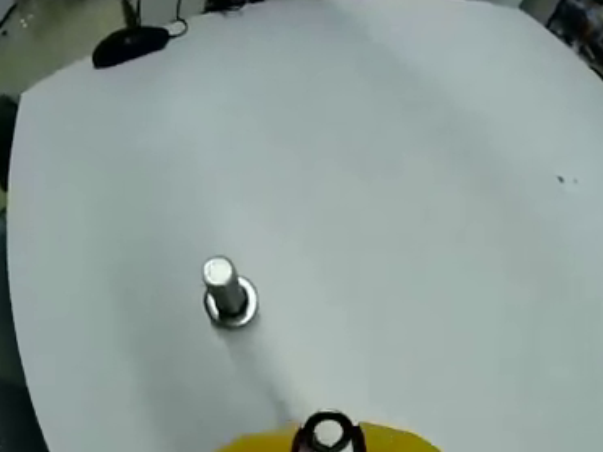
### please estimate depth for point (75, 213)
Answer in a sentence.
Relative to the camera, point (75, 213) sits at a depth of 265 millimeters.

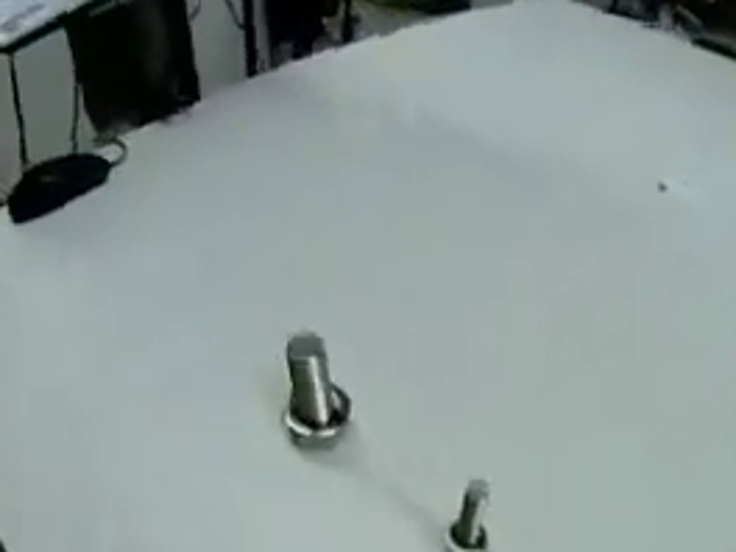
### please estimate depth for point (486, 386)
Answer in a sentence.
Relative to the camera, point (486, 386) sits at a depth of 340 millimeters.

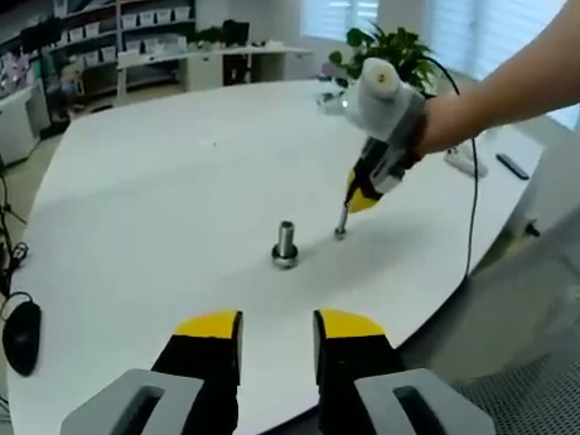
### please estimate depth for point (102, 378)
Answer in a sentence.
Relative to the camera, point (102, 378) sits at a depth of 205 millimeters.

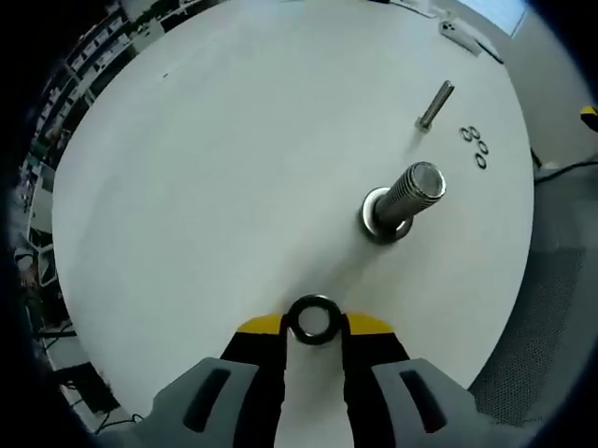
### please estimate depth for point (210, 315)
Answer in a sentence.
Relative to the camera, point (210, 315) sits at a depth of 129 millimeters.

